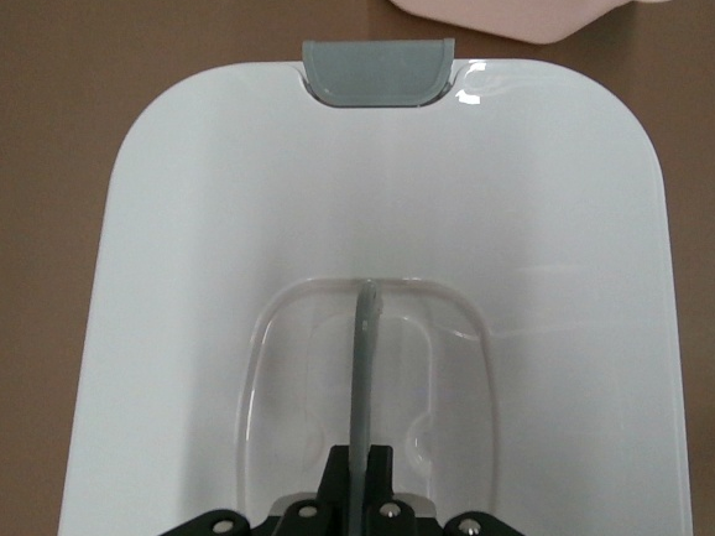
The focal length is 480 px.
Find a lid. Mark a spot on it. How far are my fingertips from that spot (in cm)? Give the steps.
Where the fingertips would meet: pixel (359, 475), depth ≈ 16.4 cm
Lid: pixel (187, 302), depth ≈ 18.9 cm
Forward = object depth − fingertip depth = 18.9 − 16.4 = 2.5 cm
Right of the fingertips ≈ -7.0 cm
Down from the fingertips ≈ -5.9 cm
Distance = √(forward² + right² + down²) = √(2.5² + (-7.0)² + (-5.9)²) = 9.5 cm
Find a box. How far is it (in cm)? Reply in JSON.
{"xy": [522, 10], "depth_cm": 36.2}
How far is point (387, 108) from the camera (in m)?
0.195
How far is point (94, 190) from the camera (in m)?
0.345
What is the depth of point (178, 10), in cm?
35.0
